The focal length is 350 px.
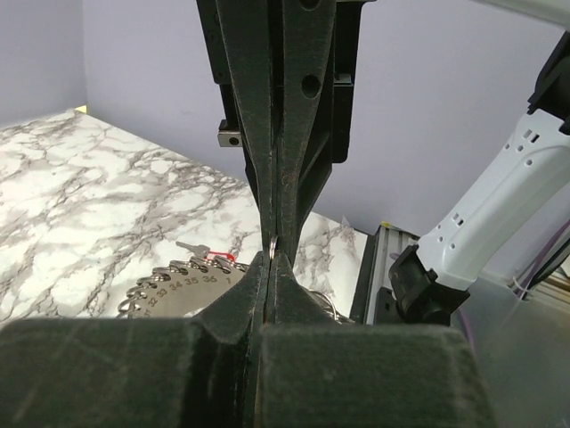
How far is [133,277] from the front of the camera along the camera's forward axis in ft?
1.505

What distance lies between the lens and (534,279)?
2.182ft

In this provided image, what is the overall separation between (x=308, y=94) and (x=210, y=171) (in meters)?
0.609

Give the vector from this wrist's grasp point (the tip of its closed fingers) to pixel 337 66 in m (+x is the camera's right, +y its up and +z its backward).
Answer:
(0.032, 0.095, -0.026)

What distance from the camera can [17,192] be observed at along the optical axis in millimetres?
523

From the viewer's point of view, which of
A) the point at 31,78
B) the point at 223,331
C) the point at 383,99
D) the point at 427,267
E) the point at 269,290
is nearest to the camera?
the point at 223,331

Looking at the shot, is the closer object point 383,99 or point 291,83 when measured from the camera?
point 291,83

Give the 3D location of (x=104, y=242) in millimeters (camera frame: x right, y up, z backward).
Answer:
(-260, -35, -493)

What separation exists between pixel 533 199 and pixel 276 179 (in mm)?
304

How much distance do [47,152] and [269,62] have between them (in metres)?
0.646

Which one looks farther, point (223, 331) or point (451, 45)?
point (451, 45)

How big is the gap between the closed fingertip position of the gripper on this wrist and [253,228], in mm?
472

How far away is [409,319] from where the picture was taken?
41.8 cm

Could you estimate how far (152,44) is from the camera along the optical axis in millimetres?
708

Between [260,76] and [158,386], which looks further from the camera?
[260,76]

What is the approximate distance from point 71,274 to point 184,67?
1.556ft

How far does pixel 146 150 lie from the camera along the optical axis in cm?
72.9

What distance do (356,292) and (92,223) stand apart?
0.421 metres

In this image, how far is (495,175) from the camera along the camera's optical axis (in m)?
0.348

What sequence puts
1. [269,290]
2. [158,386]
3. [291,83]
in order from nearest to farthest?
[158,386] < [269,290] < [291,83]

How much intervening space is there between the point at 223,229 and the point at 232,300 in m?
0.510

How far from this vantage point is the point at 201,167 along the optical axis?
74.0 centimetres

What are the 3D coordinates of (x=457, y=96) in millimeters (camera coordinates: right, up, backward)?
(290, 207, -590)

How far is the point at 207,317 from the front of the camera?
0.080m

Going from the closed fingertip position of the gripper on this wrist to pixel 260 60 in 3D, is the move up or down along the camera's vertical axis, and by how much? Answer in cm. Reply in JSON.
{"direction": "up", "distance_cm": 8.5}

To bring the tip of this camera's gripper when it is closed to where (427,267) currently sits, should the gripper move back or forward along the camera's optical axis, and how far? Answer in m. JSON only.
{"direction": "forward", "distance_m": 0.252}

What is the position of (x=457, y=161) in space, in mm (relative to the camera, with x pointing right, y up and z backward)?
(316, 105, -645)
